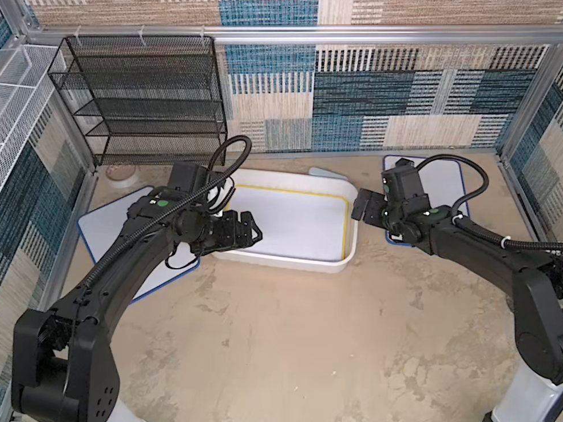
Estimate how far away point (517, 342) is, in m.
0.537
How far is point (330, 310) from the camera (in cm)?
94.1
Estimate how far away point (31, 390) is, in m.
0.459
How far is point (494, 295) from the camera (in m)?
0.962
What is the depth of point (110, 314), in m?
0.481
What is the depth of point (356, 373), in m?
0.855
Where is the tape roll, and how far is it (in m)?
(122, 175), 1.185 m
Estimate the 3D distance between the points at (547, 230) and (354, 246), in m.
0.535
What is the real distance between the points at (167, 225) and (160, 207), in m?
0.044
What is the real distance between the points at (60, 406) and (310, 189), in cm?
78.1
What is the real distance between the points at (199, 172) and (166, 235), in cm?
15.1
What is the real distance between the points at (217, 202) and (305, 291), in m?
0.346
